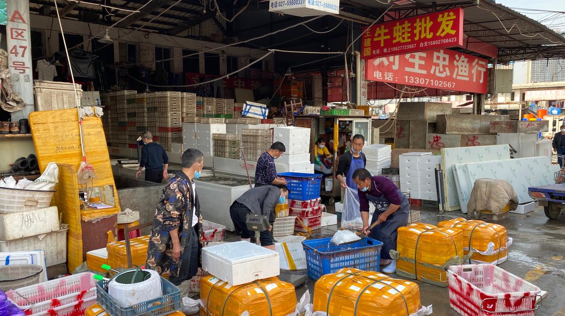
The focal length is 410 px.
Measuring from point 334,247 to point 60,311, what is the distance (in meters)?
3.24

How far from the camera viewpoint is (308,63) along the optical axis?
65.6ft

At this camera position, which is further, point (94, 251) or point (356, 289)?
point (94, 251)

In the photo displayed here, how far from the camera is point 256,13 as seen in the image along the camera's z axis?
20.3 m

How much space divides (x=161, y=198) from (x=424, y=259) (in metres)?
3.47

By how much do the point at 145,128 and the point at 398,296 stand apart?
10.2 metres

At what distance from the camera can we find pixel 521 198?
10.4m

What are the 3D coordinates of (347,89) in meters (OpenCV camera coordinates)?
(1.92, -2.00, 12.05)

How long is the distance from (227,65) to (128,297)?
62.7 ft

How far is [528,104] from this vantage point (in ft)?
110

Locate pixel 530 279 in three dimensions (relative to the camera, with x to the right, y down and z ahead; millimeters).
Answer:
(3442, 1679, 5680)

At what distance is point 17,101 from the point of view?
6398 millimetres

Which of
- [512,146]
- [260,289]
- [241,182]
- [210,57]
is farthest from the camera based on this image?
[210,57]

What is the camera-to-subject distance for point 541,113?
107ft

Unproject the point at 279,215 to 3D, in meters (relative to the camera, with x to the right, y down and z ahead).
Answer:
(-0.06, 1.04, 7.36)

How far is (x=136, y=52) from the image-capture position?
1783cm

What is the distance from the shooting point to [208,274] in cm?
507

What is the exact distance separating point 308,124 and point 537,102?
35465mm

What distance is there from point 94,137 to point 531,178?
35.1 feet

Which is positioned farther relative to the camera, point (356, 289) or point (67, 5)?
point (67, 5)

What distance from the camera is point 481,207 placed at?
29.9 ft

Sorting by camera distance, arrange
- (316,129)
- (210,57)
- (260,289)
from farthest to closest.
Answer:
(210,57) > (316,129) > (260,289)

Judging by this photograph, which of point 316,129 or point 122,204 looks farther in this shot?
point 316,129
